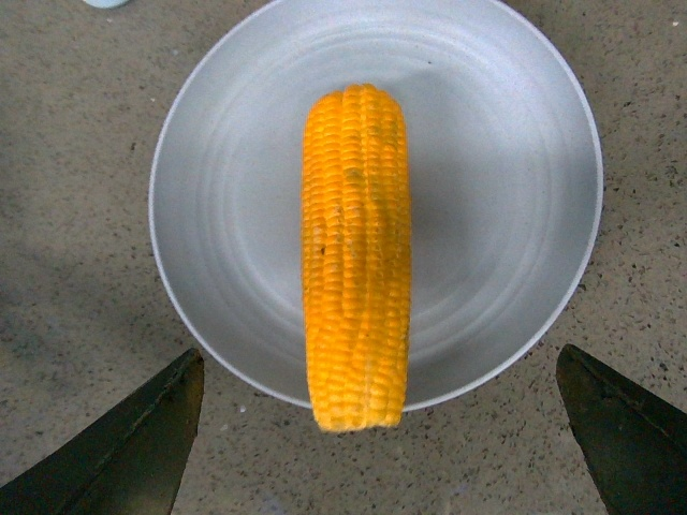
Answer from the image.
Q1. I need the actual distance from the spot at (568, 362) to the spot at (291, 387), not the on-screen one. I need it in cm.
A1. 13.8 cm

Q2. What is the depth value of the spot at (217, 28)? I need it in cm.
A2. 27.3 cm

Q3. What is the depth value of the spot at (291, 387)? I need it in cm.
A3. 20.6 cm

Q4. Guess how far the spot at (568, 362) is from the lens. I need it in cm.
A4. 9.7 cm

